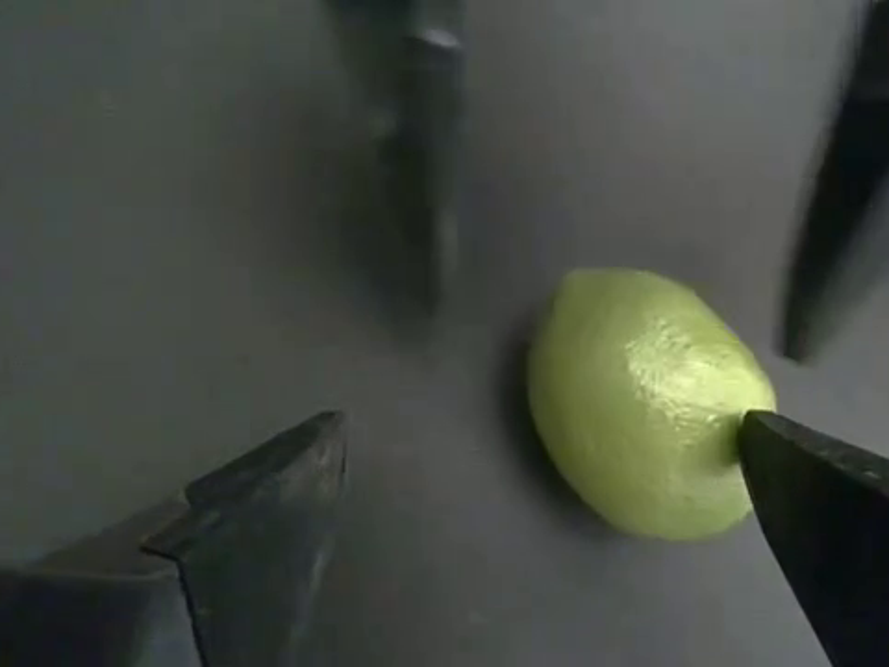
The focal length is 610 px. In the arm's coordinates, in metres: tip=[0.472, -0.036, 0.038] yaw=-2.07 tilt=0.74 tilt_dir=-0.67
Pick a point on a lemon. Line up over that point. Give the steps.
Lemon: at (649, 380)
Spot straight below the gripper: (506, 474)
Offset right in the image ≈ 0.021 m
Offset up in the image ≈ 0.013 m
Image right, in the arm's axes = (cos(yaw), sin(yaw)) = (cos(-2.07), sin(-2.07)) = (-0.479, -0.878)
Image up, in the arm's axes = (-sin(yaw), cos(yaw)) = (0.878, -0.479)
Move = offset right × image right + offset up × image up = 0.021 × (-0.479, -0.878) + 0.013 × (0.878, -0.479) = (0.001, -0.025) m
Goal = tip + move = (0.472, -0.036) + (0.001, -0.025) = (0.473, -0.061) m
Distance to move = √(0.001² + (-0.025)²) = 0.025 m
Lined up before the move (within 0.02 m)? 0.025 ≥ 0.02, so no
